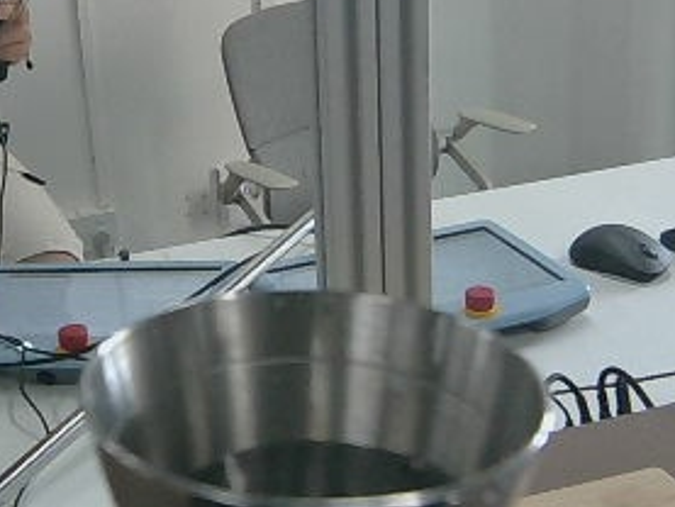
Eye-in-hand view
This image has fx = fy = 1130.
excess range of pixel (242, 191) relative to pixel (196, 318): 187.9 centimetres
sensor-to-pixel (395, 281) distance: 64.5 centimetres
depth reading for pixel (359, 154): 61.2 centimetres
pixel (137, 269) or pixel (191, 3) farther away: Pixel (191, 3)
viewer distance to pixel (171, 286): 118.1 centimetres
est. distance pixel (359, 154) to pixel (171, 286): 60.4 centimetres
Euclidean distance pixel (242, 191) to pixel (191, 3): 65.5 centimetres
pixel (196, 318) / pixel (137, 269) distance: 101.9 centimetres
